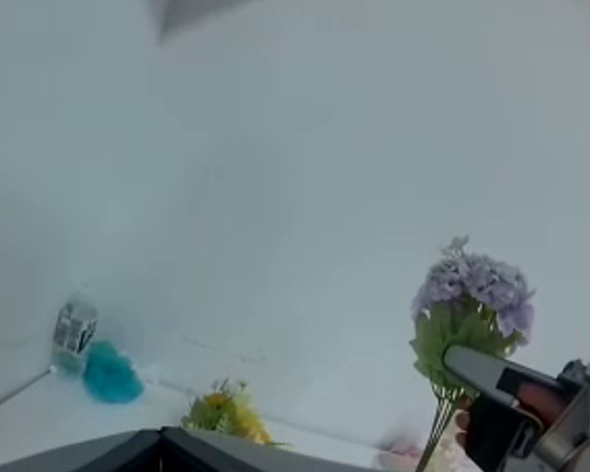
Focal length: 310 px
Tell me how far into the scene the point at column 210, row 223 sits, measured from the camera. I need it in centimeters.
67.1 cm

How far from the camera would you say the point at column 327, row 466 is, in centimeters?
8.3 cm

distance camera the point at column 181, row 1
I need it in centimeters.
68.6 cm

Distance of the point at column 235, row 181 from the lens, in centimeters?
68.7 cm

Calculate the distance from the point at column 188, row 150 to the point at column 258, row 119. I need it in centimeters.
17.3 cm

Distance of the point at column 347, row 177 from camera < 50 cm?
no

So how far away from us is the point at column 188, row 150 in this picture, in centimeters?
66.8 cm

